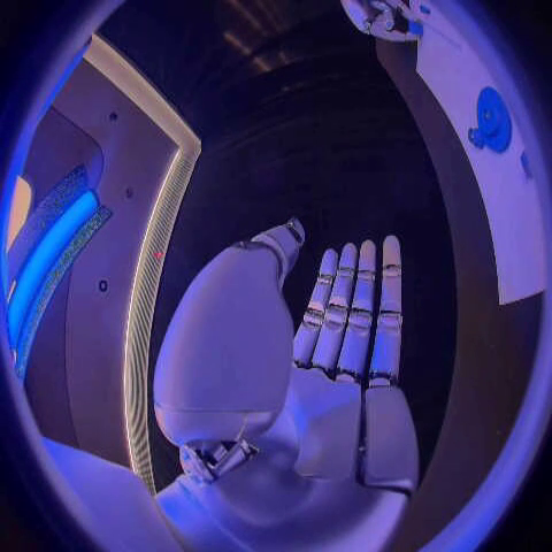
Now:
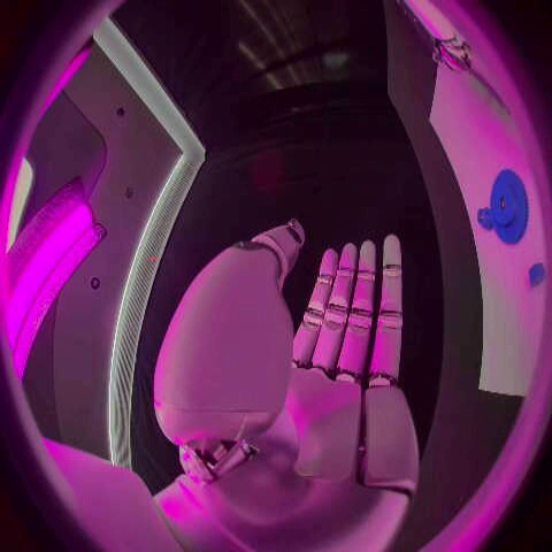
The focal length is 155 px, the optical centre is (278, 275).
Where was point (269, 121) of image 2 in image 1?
[262, 104]
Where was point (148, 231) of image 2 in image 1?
[151, 229]
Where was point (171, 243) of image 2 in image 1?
[175, 236]
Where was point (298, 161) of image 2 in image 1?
[294, 137]
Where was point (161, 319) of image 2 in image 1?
[171, 311]
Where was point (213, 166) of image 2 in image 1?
[210, 156]
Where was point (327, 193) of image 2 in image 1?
[325, 164]
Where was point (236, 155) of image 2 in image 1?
[232, 142]
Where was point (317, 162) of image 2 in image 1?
[314, 136]
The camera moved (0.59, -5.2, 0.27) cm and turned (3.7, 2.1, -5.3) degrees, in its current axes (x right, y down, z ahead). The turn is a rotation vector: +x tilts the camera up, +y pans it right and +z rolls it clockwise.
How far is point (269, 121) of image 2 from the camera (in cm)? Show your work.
Match in image 1: (262, 104)
Lens distortion: too large to triangulate
Depth by eye ≈ 113.7 cm
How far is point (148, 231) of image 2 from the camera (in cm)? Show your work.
Match in image 1: (151, 229)
Lens distortion: too large to triangulate
Depth by eye ≈ 98.9 cm
